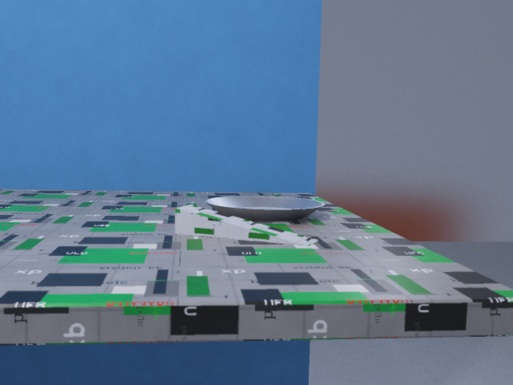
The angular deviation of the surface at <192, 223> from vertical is 0°.
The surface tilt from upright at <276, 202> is 55°.
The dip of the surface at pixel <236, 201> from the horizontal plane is 35°.
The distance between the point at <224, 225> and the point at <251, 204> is 27.5 centimeters.
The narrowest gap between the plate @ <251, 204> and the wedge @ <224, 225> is 7.6 centimeters.
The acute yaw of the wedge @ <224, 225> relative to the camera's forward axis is 70°.
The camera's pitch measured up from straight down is 84°.
